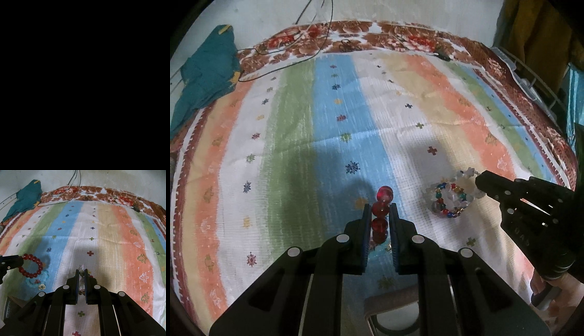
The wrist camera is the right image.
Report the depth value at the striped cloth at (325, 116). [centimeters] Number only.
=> 29.3
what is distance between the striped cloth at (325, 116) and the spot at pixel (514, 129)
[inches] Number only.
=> 23.1
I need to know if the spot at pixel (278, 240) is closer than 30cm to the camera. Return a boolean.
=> True
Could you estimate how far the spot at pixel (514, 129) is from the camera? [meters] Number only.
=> 0.393
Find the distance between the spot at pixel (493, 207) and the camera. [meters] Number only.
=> 0.238
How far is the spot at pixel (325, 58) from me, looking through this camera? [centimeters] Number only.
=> 42.4
